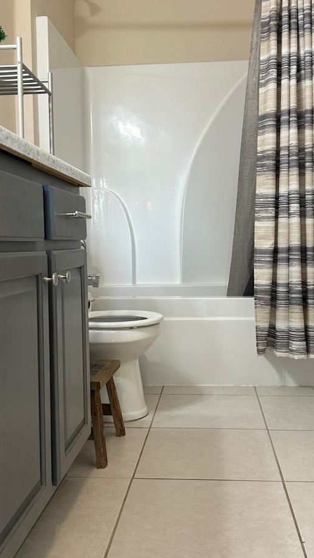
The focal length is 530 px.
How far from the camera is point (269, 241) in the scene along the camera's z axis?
2.28m

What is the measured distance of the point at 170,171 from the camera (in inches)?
132

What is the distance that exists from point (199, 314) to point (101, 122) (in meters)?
1.57

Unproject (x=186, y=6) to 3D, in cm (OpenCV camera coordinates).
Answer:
(18, -172, 329)

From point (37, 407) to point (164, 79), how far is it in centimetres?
270

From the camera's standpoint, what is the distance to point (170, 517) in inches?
52.0

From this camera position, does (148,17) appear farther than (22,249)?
Yes

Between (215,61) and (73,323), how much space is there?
2.48 meters

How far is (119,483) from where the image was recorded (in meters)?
1.52

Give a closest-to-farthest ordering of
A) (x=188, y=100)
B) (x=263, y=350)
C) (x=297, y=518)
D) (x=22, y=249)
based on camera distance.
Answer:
(x=22, y=249), (x=297, y=518), (x=263, y=350), (x=188, y=100)

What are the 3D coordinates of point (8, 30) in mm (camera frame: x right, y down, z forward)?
(-654, -1098, 2329)

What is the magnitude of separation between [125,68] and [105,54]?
6.7 inches

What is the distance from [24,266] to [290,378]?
69.1 inches

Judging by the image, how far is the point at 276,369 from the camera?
8.09ft

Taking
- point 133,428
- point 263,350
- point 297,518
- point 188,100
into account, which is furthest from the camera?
point 188,100

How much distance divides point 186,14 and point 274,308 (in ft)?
6.74

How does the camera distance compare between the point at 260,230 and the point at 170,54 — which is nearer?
the point at 260,230

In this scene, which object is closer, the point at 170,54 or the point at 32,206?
the point at 32,206

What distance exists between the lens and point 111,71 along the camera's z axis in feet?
11.0

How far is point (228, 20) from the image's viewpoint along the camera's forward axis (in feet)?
10.7

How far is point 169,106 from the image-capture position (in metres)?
3.33

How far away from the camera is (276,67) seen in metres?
2.25

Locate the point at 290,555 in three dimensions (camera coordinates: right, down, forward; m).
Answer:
(0.29, 0.59, 1.15)
